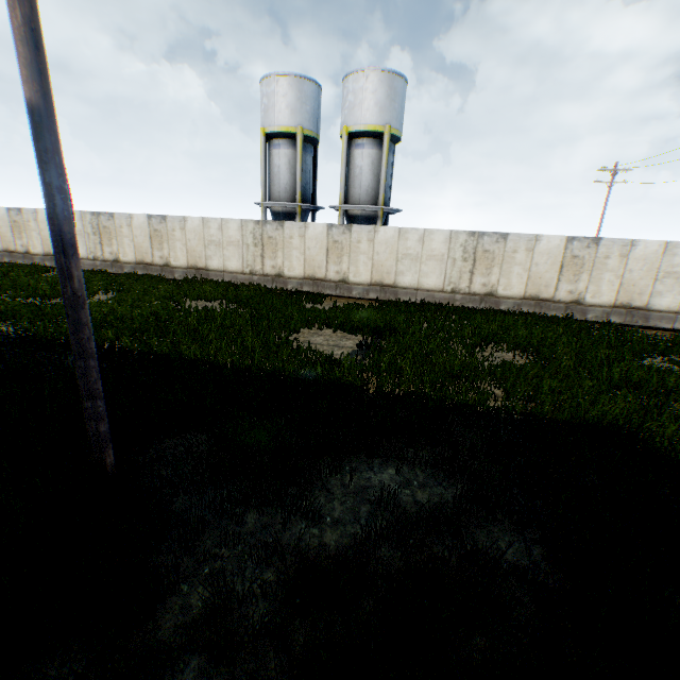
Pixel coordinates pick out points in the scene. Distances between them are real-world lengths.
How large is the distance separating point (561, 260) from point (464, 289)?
422cm

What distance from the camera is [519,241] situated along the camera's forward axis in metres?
15.5

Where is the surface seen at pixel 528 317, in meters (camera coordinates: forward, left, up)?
(13.88, -7.70, 0.93)

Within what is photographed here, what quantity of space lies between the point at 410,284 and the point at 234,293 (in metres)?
8.77

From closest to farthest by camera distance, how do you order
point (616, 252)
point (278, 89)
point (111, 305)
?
point (111, 305), point (616, 252), point (278, 89)

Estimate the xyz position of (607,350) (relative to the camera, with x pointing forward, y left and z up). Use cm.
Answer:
(1053, -828, -31)

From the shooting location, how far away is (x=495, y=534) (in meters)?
4.08

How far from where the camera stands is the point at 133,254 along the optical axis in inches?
824

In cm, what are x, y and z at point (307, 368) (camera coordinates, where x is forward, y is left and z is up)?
(741, 71, -61)

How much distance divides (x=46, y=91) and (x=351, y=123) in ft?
70.8

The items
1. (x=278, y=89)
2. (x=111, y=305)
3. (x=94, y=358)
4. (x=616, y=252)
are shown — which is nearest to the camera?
(x=94, y=358)

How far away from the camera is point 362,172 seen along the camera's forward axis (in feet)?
72.3

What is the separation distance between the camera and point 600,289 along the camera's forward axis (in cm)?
1519

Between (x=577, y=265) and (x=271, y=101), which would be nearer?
(x=577, y=265)

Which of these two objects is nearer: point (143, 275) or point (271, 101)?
point (143, 275)

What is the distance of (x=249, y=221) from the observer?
1847cm

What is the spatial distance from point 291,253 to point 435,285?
7.73m

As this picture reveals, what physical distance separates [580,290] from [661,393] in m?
9.26

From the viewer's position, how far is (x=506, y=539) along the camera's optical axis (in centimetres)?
403

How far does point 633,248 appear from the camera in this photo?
47.5ft

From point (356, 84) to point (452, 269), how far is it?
1336 centimetres

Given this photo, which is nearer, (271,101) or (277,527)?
(277,527)

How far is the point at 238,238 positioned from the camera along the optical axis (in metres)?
18.9
